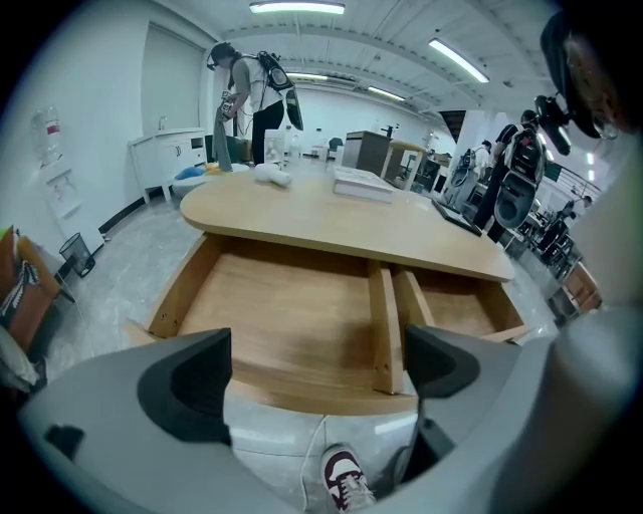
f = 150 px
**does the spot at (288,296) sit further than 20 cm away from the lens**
yes

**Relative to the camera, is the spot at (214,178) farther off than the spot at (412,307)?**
yes

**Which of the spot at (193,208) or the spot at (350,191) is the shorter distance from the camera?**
the spot at (193,208)

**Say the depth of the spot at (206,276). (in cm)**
about 25.6 cm

